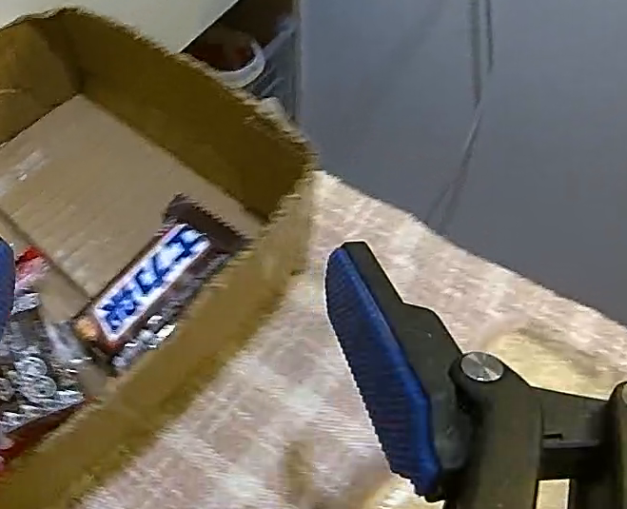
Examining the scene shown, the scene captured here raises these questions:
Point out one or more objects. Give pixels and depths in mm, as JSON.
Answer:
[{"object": "cardboard box", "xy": [263, 250], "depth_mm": 191}]

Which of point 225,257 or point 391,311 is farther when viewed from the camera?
point 225,257

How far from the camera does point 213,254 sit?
0.224 meters

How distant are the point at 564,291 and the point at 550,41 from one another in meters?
0.430

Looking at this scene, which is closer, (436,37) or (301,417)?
(301,417)

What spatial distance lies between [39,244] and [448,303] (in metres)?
0.179

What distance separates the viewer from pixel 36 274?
23.5cm

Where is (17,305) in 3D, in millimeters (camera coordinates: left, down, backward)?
(101, 22, -187)

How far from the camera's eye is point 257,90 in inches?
29.23

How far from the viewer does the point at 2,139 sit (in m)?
0.266

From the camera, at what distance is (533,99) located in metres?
0.635

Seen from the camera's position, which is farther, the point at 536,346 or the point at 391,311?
the point at 536,346

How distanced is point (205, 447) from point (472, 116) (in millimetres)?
600

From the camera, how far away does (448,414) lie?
0.082 metres

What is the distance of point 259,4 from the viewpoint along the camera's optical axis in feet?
2.220

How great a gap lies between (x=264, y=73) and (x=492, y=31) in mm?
303

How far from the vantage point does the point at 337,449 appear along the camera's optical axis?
21.3 centimetres

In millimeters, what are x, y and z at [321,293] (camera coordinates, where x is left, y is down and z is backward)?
(-4, 16, -245)
